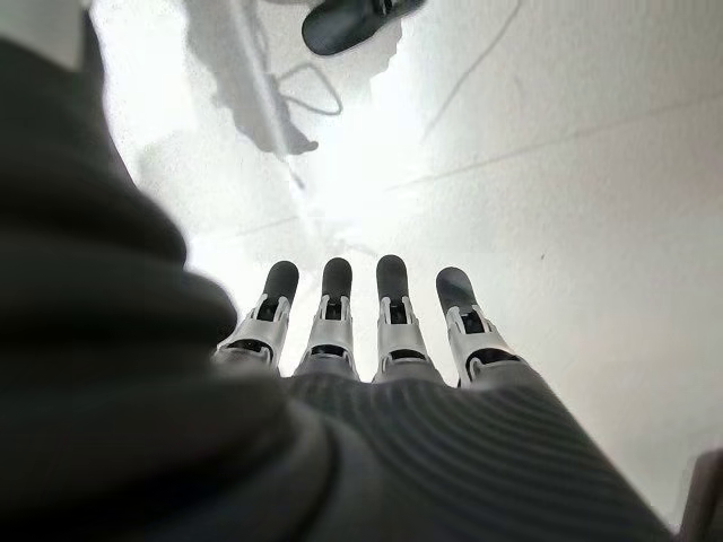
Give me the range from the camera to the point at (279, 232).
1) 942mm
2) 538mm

2

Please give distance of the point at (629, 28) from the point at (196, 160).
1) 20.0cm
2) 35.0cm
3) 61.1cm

3

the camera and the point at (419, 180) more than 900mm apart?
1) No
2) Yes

1

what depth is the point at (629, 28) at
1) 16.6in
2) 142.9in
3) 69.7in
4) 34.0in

1

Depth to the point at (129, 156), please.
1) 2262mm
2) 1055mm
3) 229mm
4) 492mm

4

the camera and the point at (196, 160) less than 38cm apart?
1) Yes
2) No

2

